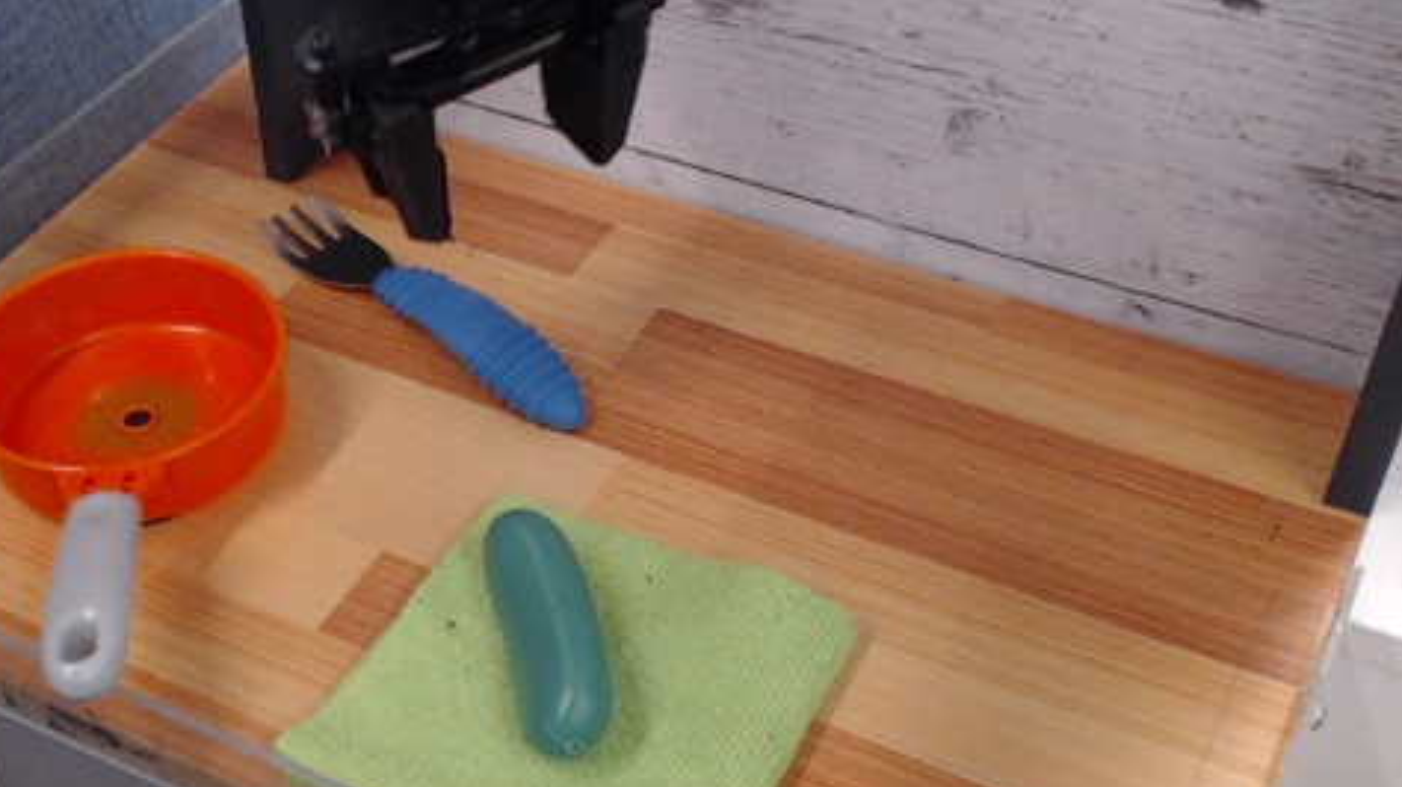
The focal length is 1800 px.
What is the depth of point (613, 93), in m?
0.471
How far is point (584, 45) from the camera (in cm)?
46.7
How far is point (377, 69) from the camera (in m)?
0.434
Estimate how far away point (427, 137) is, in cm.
44.1
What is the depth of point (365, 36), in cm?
42.4
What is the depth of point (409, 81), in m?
0.442
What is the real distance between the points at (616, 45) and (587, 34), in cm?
0.9
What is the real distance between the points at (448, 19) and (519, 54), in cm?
3.0
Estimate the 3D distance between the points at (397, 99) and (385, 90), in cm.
0.4
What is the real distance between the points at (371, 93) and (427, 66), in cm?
2.0
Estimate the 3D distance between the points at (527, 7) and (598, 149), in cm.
6.4
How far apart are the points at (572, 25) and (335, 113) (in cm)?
6.7
